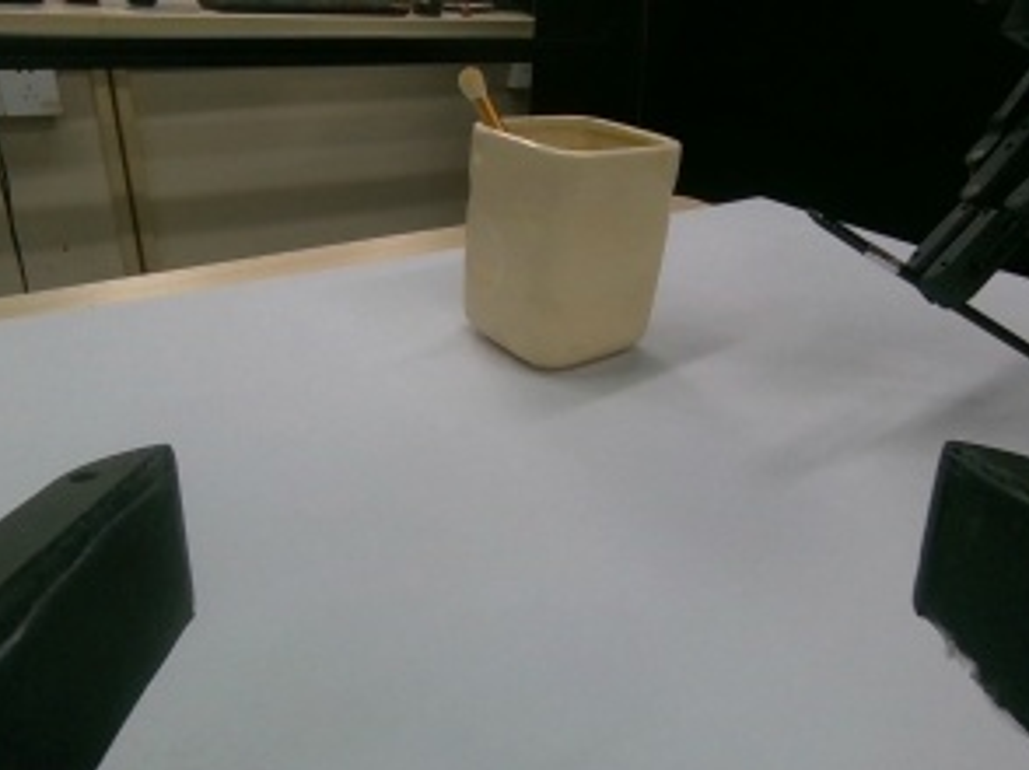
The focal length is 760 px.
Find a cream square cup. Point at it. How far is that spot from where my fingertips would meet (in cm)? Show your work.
Where the fingertips would meet: at (542, 471), depth ~ 11.4 cm
Cream square cup: at (572, 173), depth ~ 33.2 cm
Ahead = object depth - fingertip depth = 33.2 - 11.4 = 21.8 cm
Right of the fingertips ~ 3.2 cm
Down from the fingertips ~ -11.6 cm
Distance = sqrt(ahead**2 + right**2 + down**2) = sqrt(21.8**2 + 3.2**2 + (-11.6)**2) = 24.9 cm
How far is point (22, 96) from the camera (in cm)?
124.3
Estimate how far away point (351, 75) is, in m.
1.591
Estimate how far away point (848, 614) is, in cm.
25.3
